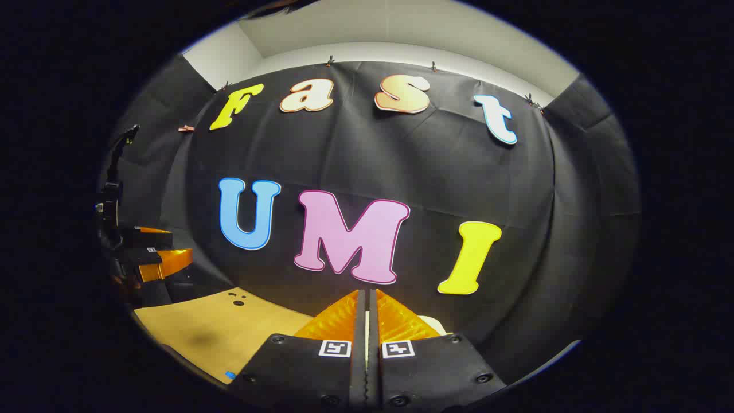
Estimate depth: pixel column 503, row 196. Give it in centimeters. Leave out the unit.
47.5

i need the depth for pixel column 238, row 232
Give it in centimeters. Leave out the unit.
57.7

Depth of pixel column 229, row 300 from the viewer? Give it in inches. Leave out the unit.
22.8

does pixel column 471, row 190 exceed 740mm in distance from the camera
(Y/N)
N

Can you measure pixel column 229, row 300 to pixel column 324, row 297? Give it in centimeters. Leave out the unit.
50.0

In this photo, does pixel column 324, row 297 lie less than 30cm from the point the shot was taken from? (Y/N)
N

